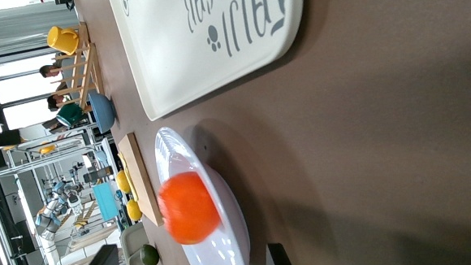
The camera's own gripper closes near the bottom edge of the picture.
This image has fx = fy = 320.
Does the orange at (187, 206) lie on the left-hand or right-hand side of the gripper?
left

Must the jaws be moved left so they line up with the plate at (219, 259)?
no

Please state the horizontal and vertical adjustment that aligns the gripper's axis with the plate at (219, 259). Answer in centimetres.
right: 2.0 centimetres, then down: 10.2 centimetres

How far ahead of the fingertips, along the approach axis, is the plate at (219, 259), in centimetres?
around 18.7 centimetres

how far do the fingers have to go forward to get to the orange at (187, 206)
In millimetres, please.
around 131 millimetres

